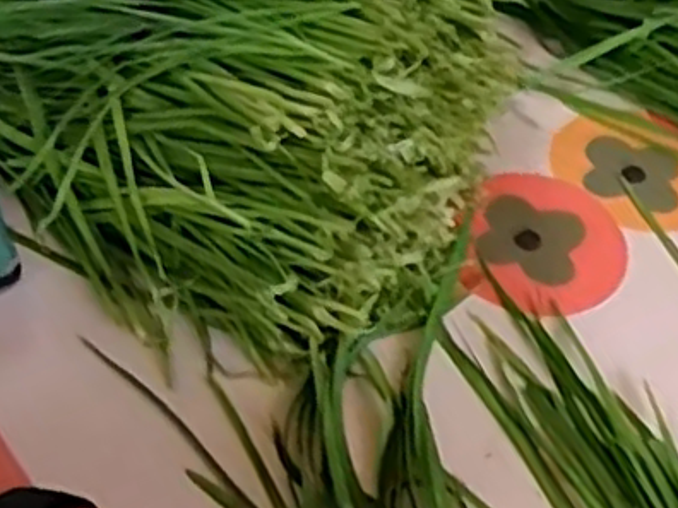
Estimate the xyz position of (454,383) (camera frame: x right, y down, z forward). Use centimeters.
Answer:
(5.3, 5.9, 46.7)

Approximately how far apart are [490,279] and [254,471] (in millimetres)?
156

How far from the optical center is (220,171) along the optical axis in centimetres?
46.7

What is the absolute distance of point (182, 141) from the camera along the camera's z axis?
466 mm

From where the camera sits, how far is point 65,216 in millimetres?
476

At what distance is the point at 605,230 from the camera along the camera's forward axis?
54.1 cm

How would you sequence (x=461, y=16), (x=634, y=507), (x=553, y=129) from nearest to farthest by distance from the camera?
(x=634, y=507)
(x=461, y=16)
(x=553, y=129)

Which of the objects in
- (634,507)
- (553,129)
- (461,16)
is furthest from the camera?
(553,129)

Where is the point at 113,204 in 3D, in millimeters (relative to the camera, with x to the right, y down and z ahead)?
(-107, -24, 471)

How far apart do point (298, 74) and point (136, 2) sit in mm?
101

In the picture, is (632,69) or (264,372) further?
(632,69)

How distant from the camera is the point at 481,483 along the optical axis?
1.449ft

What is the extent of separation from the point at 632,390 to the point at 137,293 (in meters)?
0.235

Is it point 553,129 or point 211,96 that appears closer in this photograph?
point 211,96

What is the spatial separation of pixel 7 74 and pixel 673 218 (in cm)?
36.2

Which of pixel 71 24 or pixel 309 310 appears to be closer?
pixel 309 310

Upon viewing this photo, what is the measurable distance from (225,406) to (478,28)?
246 millimetres

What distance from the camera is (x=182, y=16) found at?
0.478 m

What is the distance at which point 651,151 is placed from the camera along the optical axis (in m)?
0.583

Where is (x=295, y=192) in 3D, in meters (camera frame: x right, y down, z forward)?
(-0.020, -0.028, 0.446)

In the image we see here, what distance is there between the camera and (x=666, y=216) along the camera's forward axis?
551mm

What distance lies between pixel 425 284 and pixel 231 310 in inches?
3.79

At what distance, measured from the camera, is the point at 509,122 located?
581 mm
